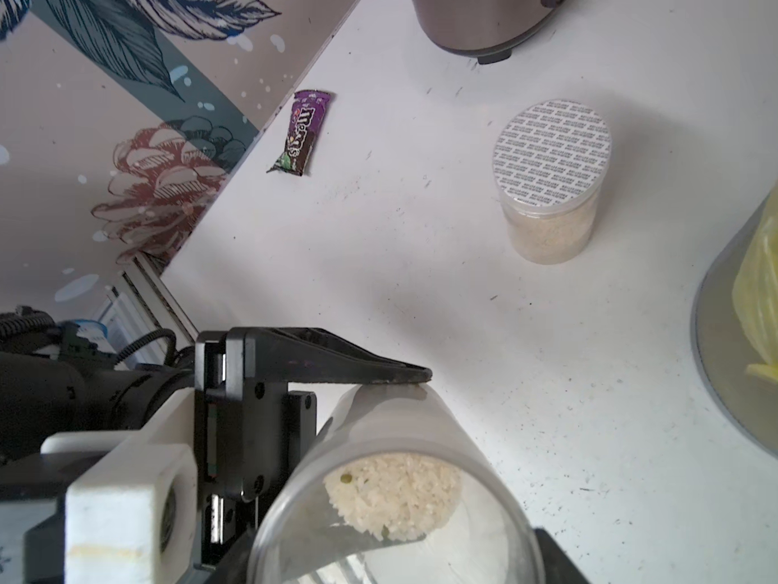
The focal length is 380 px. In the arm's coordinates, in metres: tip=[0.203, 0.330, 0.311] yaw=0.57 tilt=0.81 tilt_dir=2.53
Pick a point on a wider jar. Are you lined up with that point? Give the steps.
Wider jar: at (551, 181)
Where the gripper would land, going straight down: (511, 473)
Gap right in the picture ≈ 0.054 m
Gap up in the picture ≈ 0.202 m
Picture right, in the arm's axes = (cos(yaw), sin(yaw)) = (cos(0.57), sin(0.57)) = (0.842, 0.540)
Picture up, in the arm's axes = (-sin(yaw), cos(yaw)) = (-0.540, 0.842)
Move = gap right × picture right + gap up × picture up = 0.054 × (0.842, 0.540) + 0.202 × (-0.540, 0.842) = (-0.064, 0.199) m
Goal = tip + move = (0.203, 0.330) + (-0.064, 0.199) = (0.139, 0.529) m
Distance to move = √((-0.064)² + 0.199²) = 0.209 m
Lined up (within 0.02 m)? 0.209 ≥ 0.02, so no
